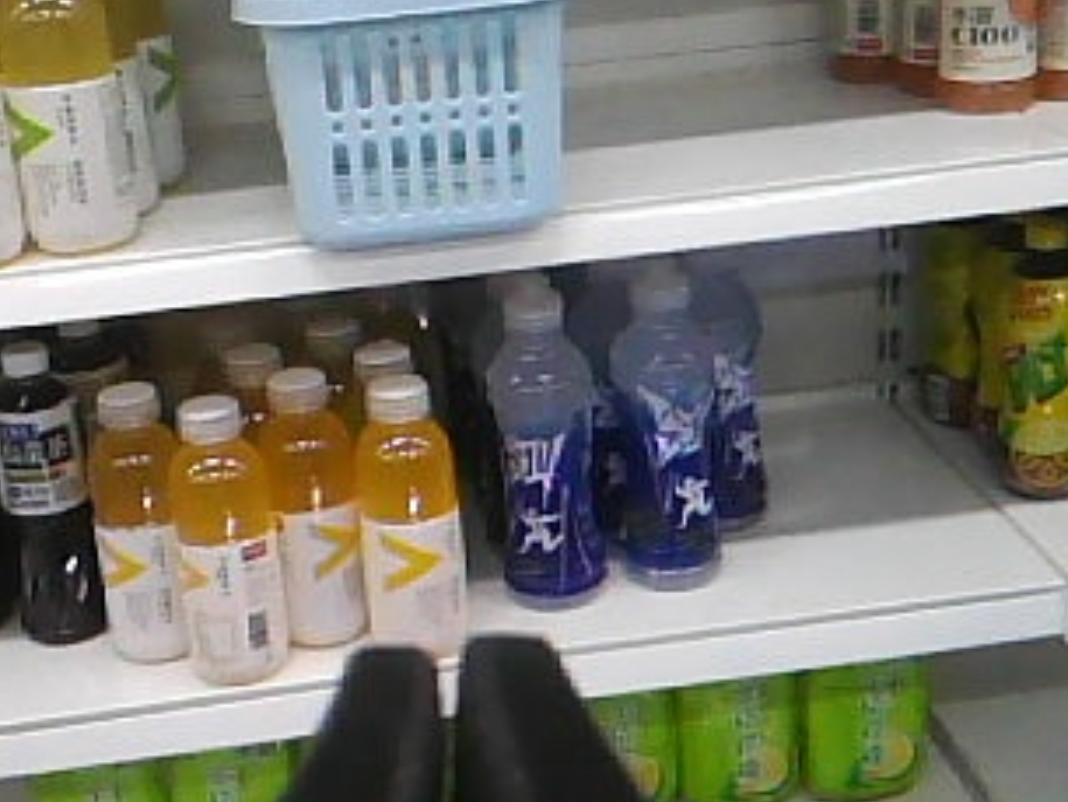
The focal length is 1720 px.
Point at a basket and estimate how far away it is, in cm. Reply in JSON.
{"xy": [411, 64], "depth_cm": 86.5}
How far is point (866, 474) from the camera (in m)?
1.28
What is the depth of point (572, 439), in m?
1.04
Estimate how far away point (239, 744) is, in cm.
101.5
